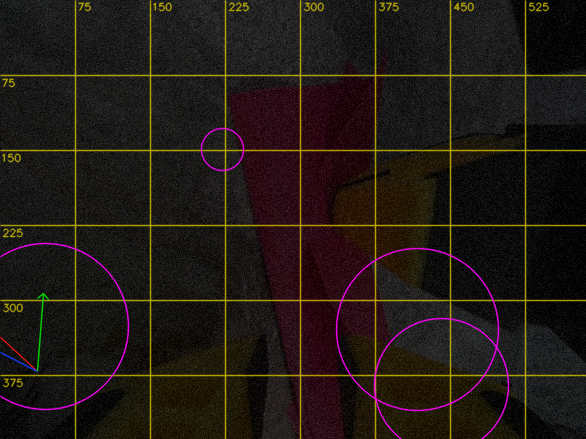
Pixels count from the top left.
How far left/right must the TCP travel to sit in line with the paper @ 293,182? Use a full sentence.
The left/right displacement of the paper @ 293,182 relative to the tool tip is 3mm left.

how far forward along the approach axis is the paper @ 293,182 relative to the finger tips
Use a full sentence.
In the pointing direction, the distance still to close between the jaws and the paper @ 293,182 is 42mm.

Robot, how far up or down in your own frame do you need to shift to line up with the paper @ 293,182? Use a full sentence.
From the hand camera's perspective, the paper @ 293,182 is offset from the gripper centerline by 32mm up.

